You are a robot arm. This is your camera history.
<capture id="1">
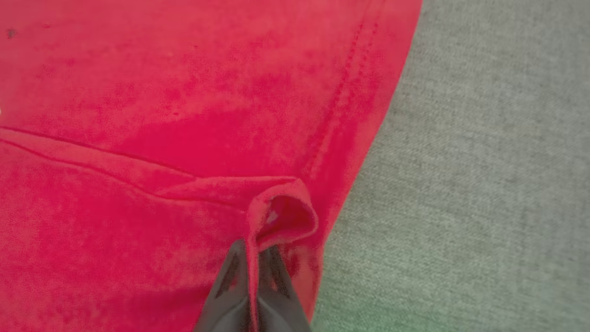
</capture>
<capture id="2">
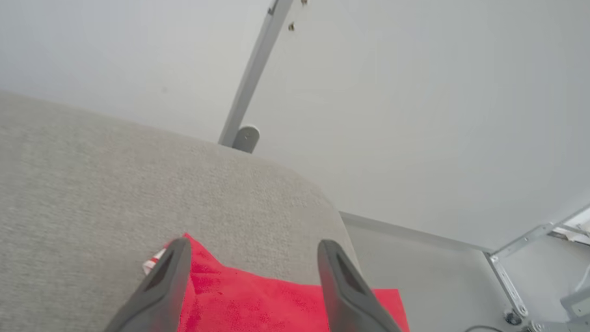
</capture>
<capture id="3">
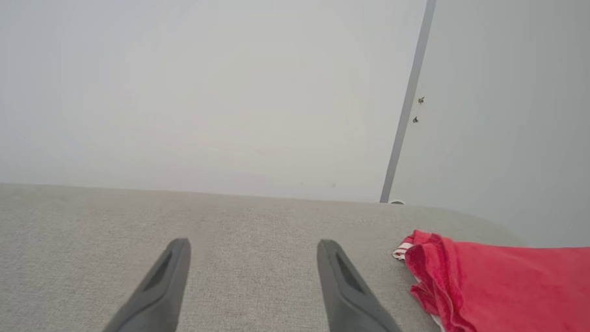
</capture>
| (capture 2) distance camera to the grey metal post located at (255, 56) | 19.8 inches |
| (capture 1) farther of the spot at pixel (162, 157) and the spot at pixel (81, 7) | The spot at pixel (81, 7) |
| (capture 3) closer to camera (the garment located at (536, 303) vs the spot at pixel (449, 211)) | The garment located at (536, 303) |
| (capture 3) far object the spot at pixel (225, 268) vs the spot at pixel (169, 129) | The spot at pixel (169, 129) |
